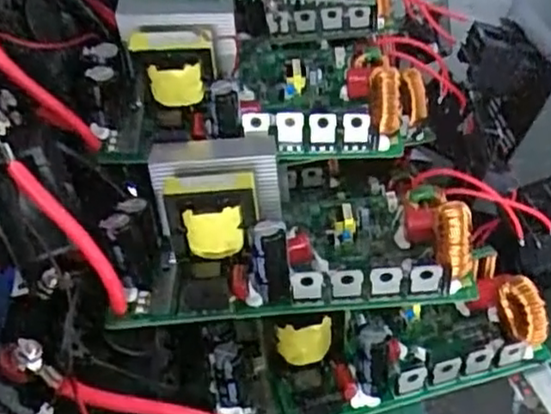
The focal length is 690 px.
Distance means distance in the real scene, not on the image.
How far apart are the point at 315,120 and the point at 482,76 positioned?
5.72 inches

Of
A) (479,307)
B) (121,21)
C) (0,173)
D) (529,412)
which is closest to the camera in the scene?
(0,173)

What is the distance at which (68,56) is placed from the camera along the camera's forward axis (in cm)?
41.1

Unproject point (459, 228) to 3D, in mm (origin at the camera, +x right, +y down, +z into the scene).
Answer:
(90, 11, 332)

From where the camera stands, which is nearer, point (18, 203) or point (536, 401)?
point (18, 203)

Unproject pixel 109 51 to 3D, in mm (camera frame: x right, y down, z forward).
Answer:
(-100, -94, 424)

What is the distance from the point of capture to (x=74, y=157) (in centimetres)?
41.7

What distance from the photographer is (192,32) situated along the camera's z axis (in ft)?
1.296

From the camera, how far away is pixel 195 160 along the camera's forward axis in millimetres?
387

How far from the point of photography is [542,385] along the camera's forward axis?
375 millimetres

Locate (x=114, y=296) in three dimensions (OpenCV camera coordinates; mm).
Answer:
(-80, 45, 356)

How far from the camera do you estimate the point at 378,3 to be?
449 mm

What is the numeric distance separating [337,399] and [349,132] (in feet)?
0.496

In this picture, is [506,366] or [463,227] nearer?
[463,227]

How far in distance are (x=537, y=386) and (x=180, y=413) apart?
0.194 meters

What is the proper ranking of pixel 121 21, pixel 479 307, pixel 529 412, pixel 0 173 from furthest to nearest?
pixel 121 21, pixel 479 307, pixel 529 412, pixel 0 173

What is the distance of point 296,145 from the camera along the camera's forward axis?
1.367 ft

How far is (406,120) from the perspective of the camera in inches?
17.92

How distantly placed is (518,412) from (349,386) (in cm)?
9.1

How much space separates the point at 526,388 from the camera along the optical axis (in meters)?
0.376

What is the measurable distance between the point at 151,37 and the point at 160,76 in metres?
0.026

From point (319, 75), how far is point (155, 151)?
11.6 cm

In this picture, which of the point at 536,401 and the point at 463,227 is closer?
the point at 463,227
